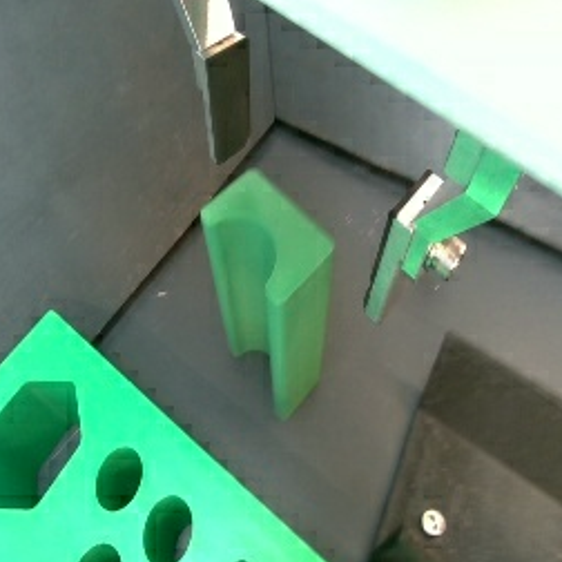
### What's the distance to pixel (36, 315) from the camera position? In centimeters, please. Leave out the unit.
22.6

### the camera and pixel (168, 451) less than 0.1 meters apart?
no

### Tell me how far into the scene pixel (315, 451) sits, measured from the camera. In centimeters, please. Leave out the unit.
21.4

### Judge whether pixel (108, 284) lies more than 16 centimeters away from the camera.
yes

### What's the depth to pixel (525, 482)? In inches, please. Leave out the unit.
7.7

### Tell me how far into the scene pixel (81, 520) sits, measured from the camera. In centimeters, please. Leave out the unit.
15.4

